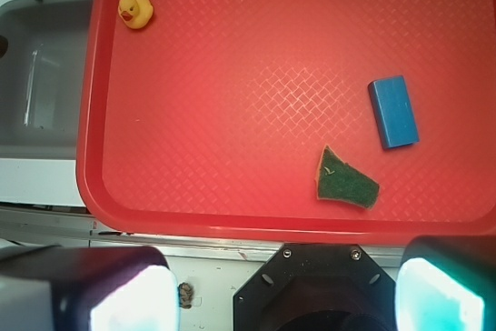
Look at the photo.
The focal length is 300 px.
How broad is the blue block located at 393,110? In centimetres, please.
approximately 3.2 centimetres

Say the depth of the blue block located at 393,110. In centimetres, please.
approximately 26.2 centimetres

